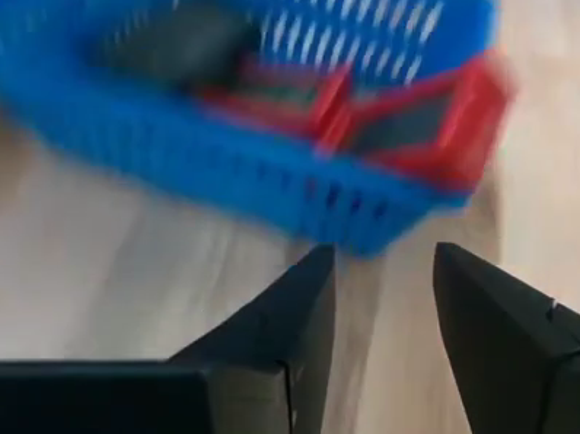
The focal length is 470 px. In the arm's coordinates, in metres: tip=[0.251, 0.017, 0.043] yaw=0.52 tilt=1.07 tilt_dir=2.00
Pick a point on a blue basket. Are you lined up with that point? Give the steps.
Blue basket: pixel (351, 5)
Where the gripper would land, going straight down: (351, 354)
Error right in the image ≈ -0.007 m
Error up in the image ≈ 0.129 m
Image right, in the arm's axes = (cos(yaw), sin(yaw)) = (cos(0.52), sin(0.52)) = (0.868, 0.497)
Image up, in the arm's axes = (-sin(yaw), cos(yaw)) = (-0.497, 0.868)
Move = error right × image right + error up × image up = -0.007 × (0.868, 0.497) + 0.129 × (-0.497, 0.868) = (-0.070, 0.108) m
Target = tip + move = (0.251, 0.017) + (-0.070, 0.108) = (0.181, 0.125) m
Distance to move = √((-0.070)² + 0.108²) = 0.129 m
Lined up (within 0.02 m)? 0.129 ≥ 0.02, so no
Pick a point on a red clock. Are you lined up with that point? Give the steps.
Red clock: pixel (287, 98)
Where the gripper would land, going straight down: (351, 354)
Error right in the image ≈ -0.029 m
Error up in the image ≈ 0.086 m
Image right, in the arm's axes = (cos(yaw), sin(yaw)) = (cos(0.52), sin(0.52)) = (0.868, 0.497)
Image up, in the arm's axes = (-sin(yaw), cos(yaw)) = (-0.497, 0.868)
Move = error right × image right + error up × image up = -0.029 × (0.868, 0.497) + 0.086 × (-0.497, 0.868) = (-0.068, 0.060) m
Target = tip + move = (0.251, 0.017) + (-0.068, 0.060) = (0.183, 0.077) m
Distance to move = √((-0.068)² + 0.060²) = 0.091 m
Lined up (within 0.02 m)? 0.091 ≥ 0.02, so no
